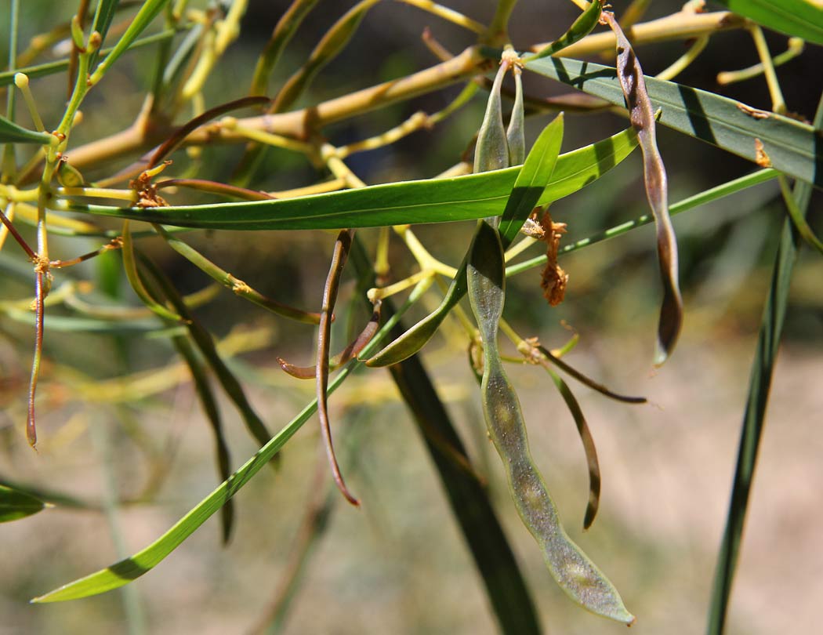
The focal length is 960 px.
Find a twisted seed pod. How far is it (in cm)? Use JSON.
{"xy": [515, 441], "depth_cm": 16.2}
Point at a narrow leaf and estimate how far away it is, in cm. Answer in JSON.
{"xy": [386, 199], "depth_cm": 16.3}
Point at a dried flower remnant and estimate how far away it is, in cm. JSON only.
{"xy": [552, 269], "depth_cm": 17.8}
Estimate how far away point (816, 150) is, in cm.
18.1
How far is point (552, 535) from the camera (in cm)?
16.1
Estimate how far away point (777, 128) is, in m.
0.184
